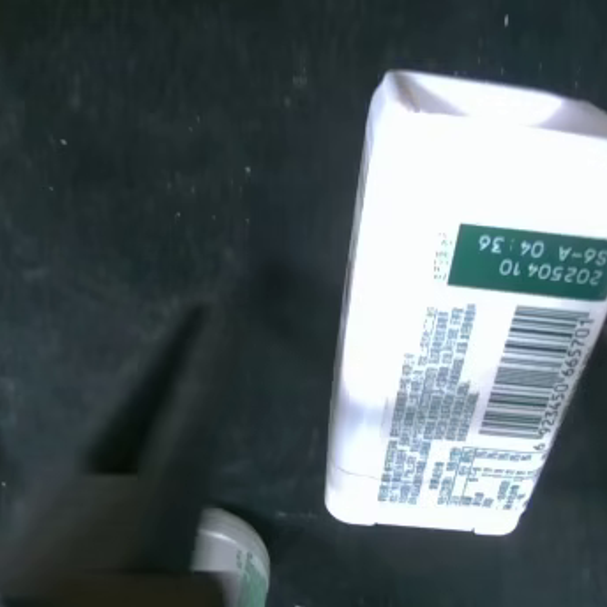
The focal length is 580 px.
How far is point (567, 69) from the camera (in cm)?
10.4
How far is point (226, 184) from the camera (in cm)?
11.9
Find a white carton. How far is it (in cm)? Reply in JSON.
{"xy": [491, 300], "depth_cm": 8.5}
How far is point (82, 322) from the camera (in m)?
0.140
